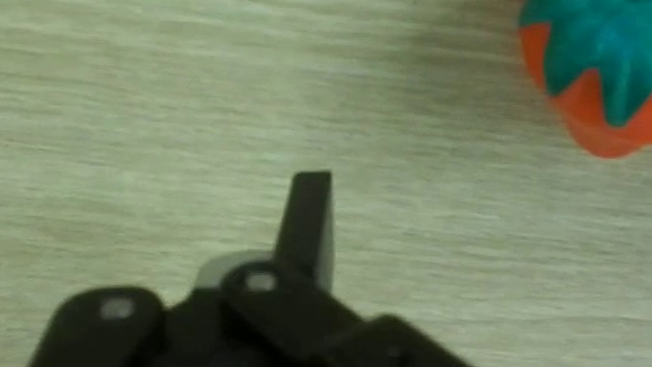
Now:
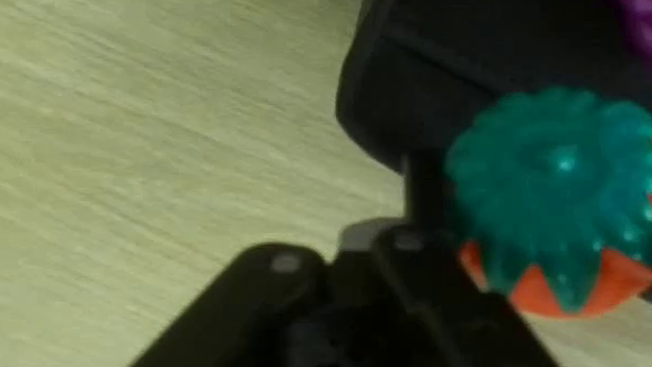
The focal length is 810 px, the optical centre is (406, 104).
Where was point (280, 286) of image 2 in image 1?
on the gripper
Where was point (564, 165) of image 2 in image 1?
moved
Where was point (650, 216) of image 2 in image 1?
moved
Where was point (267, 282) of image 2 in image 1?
on the gripper
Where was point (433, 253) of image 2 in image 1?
on the gripper
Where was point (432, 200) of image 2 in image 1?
on the gripper
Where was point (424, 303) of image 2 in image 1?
on the gripper
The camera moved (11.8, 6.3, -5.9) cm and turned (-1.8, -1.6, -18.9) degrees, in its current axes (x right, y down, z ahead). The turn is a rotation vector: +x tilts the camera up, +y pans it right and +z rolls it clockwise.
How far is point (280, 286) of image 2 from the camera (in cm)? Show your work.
In image 1: it moves with the camera, so can't triangulate
Depth ≈ 11.2 cm
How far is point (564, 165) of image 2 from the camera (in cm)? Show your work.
In image 1: it moved, so can't triangulate
Depth ≈ 14.4 cm
